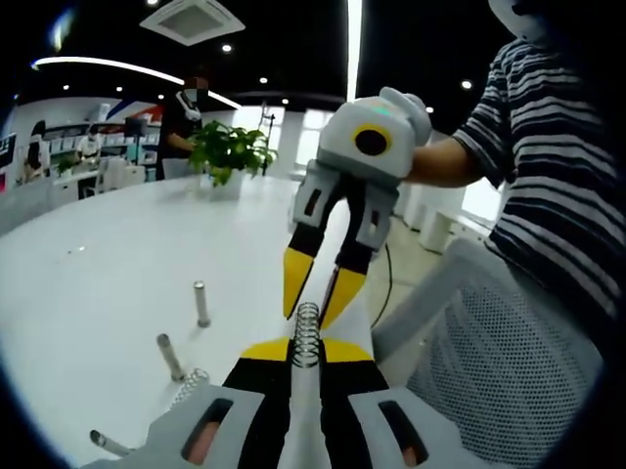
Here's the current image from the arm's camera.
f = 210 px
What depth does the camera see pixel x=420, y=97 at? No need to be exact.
Approximately 2.8 m.
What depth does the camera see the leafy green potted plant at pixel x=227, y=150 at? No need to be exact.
Approximately 0.7 m.
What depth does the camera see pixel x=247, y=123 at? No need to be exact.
Approximately 4.4 m.
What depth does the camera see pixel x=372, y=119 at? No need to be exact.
Approximately 0.1 m.
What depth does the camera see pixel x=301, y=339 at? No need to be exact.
Approximately 0.1 m.
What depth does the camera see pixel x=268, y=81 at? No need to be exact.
Approximately 3.4 m.
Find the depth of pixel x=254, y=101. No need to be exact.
It's roughly 4.1 m from the lens.
